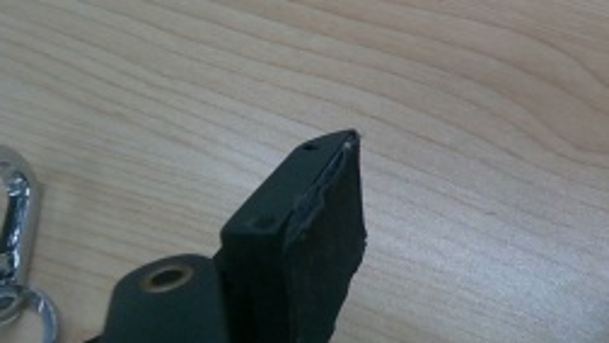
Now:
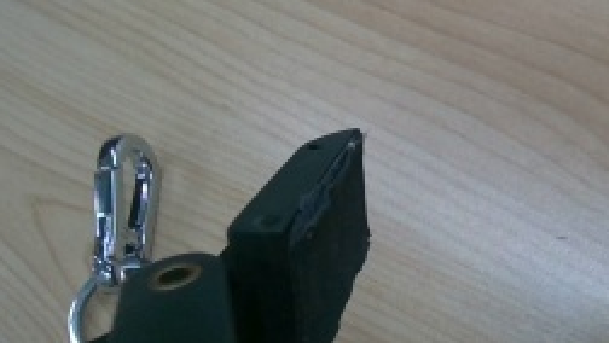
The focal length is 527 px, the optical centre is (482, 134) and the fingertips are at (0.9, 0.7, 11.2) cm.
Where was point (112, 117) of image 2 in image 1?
out of view
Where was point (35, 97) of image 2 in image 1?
out of view
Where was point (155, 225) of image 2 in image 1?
[33, 248]
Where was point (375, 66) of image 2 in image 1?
[285, 58]
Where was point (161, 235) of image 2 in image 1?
[40, 258]
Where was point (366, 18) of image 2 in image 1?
[274, 11]
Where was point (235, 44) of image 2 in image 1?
[130, 49]
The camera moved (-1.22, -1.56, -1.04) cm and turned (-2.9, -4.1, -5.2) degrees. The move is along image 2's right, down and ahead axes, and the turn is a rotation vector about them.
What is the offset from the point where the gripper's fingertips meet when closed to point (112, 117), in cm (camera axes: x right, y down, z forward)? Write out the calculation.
In image 1: out of view, so can't triangulate
Depth by eye ≈ 18.5 cm
Right of the camera = (x − centre x) × depth ÷ focal length = (112 − 482) × 18.5 ÷ 527 = -13.0 cm
Down from the camera = (y − centre y) × depth ÷ focal length = (117 − 134) × 18.5 ÷ 527 = -0.6 cm
From the fingertips = (right, down, depth) − fingertips = (-13.0, -0.6, 18.5) − (0.9, 0.7, 11.2) = (-13.9, -1.3, 7.3) cm
Between the fingers? no
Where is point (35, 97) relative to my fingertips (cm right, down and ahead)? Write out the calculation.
In image 1: out of view, so can't triangulate
Depth by eye ≈ 19.2 cm
Right of the camera ≈ -16.5 cm
Down from the camera ≈ -1.4 cm
From the fingertips = (right, down, depth) − fingertips = (-16.5, -1.4, 19.2) − (0.9, 0.7, 11.2) = (-17.4, -2.1, 8.0) cm
Between the fingers? no
